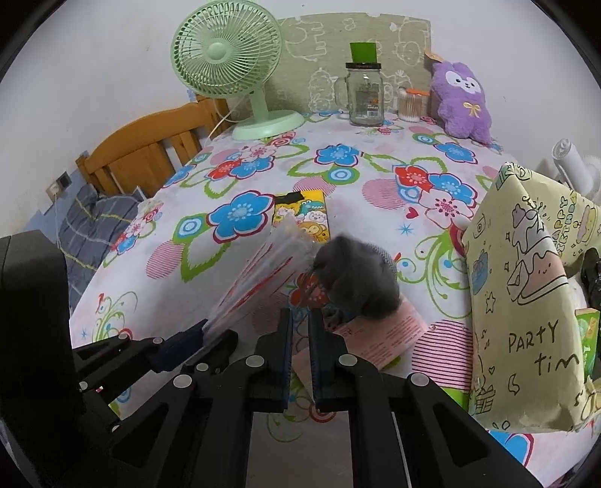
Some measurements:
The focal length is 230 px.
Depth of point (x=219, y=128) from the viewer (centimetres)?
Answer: 56.1cm.
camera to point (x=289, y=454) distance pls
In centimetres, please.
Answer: Roughly 10.4cm.
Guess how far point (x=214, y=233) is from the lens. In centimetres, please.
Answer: Depth: 24.9cm.
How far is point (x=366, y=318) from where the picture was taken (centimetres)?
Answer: I'd say 14.7cm.
